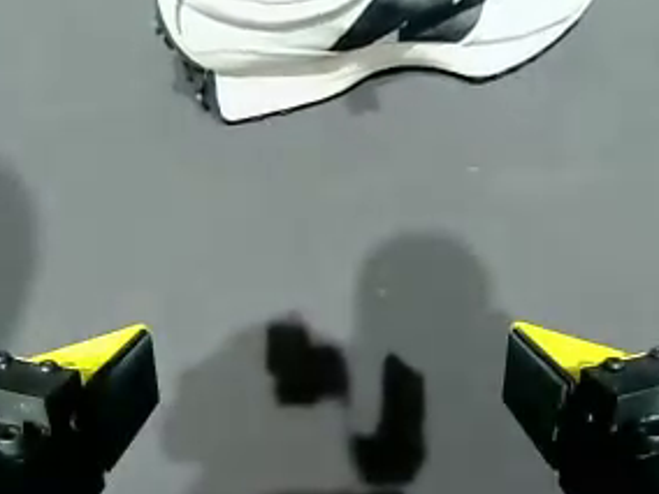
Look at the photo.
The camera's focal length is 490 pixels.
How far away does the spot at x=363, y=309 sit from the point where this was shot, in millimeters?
About 262 millimeters.
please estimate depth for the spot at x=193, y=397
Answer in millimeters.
Maybe 255 millimeters.
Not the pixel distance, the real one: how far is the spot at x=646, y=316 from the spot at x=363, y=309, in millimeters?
Around 174 millimeters, point to point.
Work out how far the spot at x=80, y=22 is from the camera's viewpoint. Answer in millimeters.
The camera is 300 millimeters from the spot at x=80, y=22.
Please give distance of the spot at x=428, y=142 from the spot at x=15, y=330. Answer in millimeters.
280 millimeters or so.
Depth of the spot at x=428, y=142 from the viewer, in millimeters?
Roughly 278 millimeters from the viewpoint.
